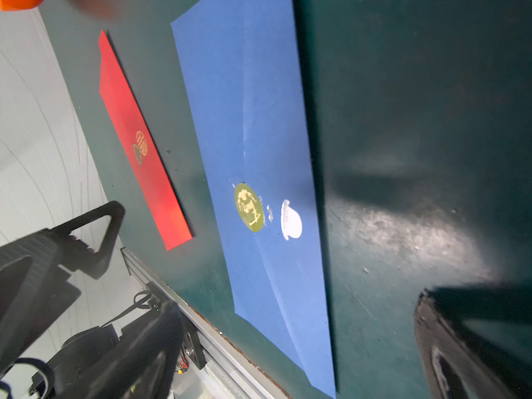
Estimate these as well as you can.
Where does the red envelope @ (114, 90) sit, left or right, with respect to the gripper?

Left.

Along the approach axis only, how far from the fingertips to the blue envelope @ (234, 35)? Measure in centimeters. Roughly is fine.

8 centimeters.

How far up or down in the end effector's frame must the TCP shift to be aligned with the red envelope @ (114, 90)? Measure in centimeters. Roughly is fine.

5 centimeters up.

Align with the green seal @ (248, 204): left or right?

Left.

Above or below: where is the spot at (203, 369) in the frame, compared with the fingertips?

Below.

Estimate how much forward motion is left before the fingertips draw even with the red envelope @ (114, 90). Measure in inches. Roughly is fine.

9 inches.

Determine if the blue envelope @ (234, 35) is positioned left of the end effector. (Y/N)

Y.

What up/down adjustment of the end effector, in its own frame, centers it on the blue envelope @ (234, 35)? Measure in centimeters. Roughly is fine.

9 centimeters up.

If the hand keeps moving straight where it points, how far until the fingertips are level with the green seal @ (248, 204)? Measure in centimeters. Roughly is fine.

7 centimeters.

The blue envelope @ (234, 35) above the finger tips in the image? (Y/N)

Y.

